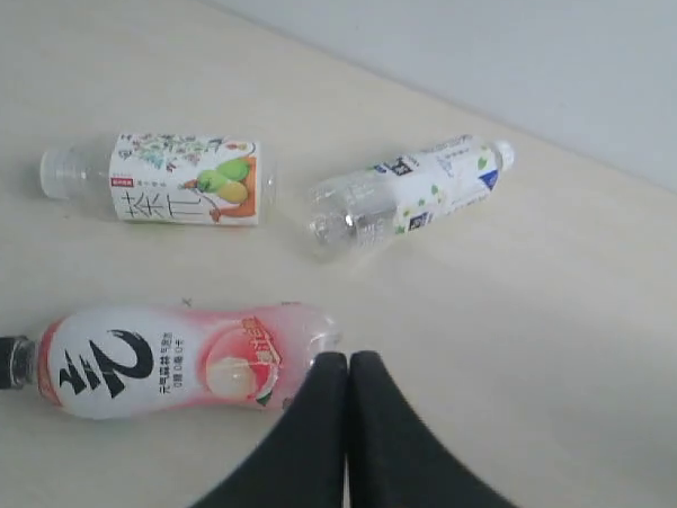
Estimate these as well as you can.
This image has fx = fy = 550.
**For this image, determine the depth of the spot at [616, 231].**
About 0.528 metres.

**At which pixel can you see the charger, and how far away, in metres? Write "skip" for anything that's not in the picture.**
skip

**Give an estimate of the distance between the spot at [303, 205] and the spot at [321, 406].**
I get 0.427 metres.

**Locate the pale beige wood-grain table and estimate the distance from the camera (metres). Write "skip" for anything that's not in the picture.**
[571, 327], 0.447 metres

